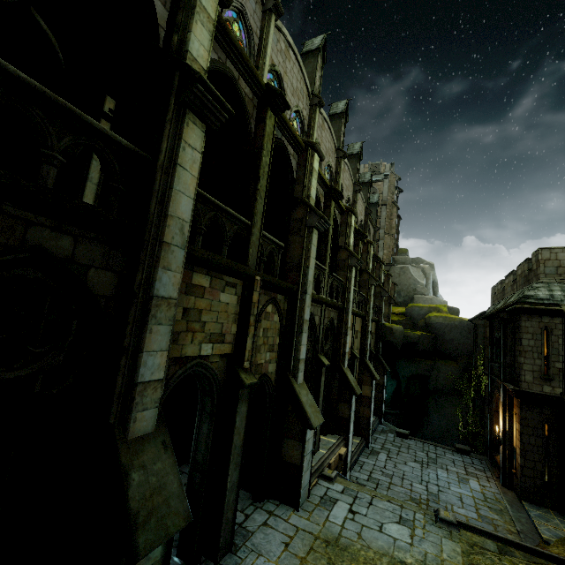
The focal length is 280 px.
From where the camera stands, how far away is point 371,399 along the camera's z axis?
19.0m

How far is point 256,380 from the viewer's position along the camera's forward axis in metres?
7.16

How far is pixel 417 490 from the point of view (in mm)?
14227

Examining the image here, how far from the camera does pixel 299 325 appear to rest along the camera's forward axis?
378 inches

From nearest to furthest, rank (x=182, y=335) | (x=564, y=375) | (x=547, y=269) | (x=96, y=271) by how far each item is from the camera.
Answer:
(x=96, y=271) < (x=182, y=335) < (x=564, y=375) < (x=547, y=269)

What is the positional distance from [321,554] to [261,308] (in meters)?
6.24

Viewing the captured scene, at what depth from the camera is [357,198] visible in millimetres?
28719

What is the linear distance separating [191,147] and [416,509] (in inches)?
480

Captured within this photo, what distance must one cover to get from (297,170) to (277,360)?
273 inches

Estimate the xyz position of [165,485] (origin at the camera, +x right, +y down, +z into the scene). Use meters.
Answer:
(-1.73, 3.01, 4.18)

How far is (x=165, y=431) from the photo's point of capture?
15.4ft

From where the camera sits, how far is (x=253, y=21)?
12609mm

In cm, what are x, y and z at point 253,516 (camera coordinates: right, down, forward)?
(-81, 662, 798)

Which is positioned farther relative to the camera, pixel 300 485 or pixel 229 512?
pixel 300 485

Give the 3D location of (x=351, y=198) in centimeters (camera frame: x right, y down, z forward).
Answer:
(703, -855, 2864)

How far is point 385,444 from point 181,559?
56.2ft

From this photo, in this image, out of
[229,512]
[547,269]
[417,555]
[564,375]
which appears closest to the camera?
[229,512]

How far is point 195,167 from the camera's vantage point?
5.10m

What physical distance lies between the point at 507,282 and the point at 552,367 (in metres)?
10.8

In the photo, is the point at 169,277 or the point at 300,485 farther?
the point at 300,485

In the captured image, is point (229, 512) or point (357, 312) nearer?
point (229, 512)

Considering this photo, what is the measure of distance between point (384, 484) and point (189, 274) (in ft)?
50.5

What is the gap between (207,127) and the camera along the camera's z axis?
5.32 meters
